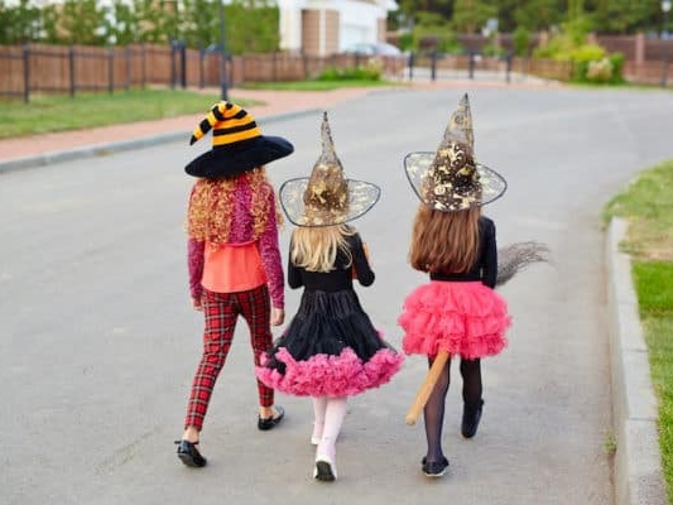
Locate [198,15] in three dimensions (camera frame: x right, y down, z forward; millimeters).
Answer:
(-5123, -8813, 41414)

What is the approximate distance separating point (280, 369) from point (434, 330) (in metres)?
0.69

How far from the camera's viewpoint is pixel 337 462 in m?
5.00

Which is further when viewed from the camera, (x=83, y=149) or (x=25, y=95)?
(x=25, y=95)

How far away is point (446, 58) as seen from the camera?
173 ft

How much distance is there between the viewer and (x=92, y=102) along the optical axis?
2531cm

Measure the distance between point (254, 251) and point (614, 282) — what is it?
3.89m

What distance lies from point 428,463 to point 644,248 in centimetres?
512

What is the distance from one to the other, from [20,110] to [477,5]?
193 ft

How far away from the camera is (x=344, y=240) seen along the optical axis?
471 cm

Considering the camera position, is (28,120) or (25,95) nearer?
(28,120)

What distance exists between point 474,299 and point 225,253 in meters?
1.12

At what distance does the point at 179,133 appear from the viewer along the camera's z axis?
1894 centimetres

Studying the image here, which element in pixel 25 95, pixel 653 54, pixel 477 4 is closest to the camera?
pixel 25 95

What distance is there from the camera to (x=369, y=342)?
15.7ft

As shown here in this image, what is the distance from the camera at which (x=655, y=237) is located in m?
9.73

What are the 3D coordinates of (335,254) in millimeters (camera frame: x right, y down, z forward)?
(-5, 8, 4688)

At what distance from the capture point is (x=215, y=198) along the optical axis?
4.89 meters

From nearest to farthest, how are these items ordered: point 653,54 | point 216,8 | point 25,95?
point 25,95
point 216,8
point 653,54

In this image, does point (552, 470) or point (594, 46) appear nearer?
point (552, 470)

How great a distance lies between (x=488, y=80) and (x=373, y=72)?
6.43 meters

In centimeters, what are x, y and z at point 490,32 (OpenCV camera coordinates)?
(949, -1358, 6832)

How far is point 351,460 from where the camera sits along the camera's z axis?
16.5ft
